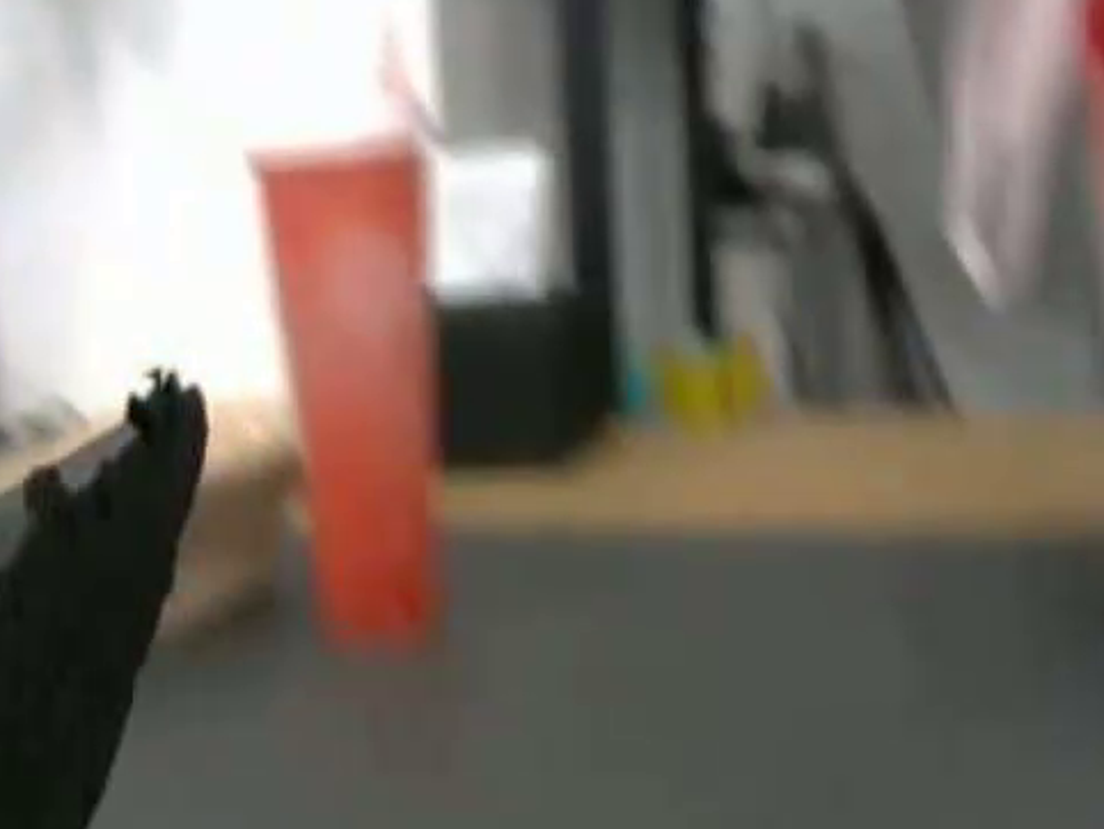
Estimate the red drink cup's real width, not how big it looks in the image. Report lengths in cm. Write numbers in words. six centimetres
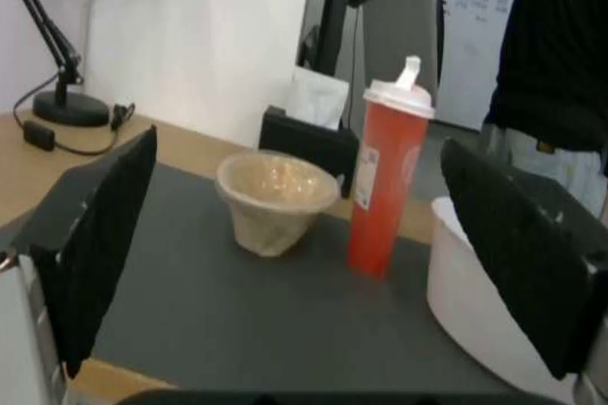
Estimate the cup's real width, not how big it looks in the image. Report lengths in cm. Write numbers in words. seven centimetres
